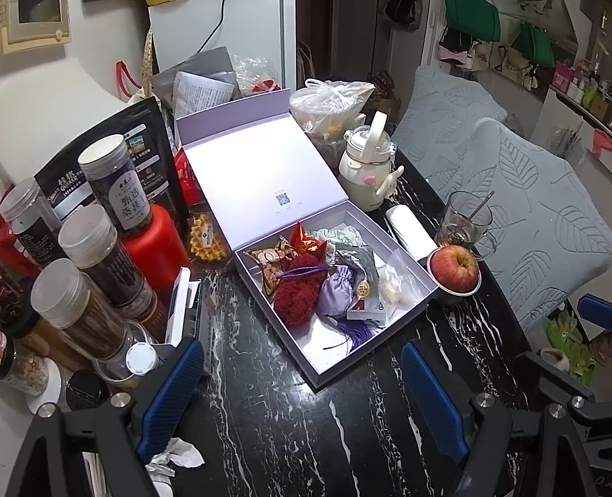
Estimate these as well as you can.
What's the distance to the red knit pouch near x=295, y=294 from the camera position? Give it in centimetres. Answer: ~37cm
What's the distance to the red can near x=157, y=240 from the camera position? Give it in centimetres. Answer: ~32cm
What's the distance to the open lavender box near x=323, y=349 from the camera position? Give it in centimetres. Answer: ~38cm
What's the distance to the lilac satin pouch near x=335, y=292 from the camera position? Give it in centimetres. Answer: ~39cm
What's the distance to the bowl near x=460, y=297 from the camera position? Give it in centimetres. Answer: ~39cm
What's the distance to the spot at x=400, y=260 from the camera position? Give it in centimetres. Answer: ~45cm
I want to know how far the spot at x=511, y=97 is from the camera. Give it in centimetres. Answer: ~157cm
